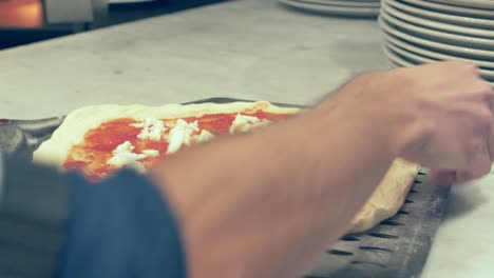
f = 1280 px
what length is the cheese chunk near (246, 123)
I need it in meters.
0.036 meters
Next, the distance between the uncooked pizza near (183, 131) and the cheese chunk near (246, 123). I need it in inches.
2.2 inches
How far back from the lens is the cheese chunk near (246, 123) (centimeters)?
112.5 centimeters
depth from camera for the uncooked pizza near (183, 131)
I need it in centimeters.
113.2 centimeters
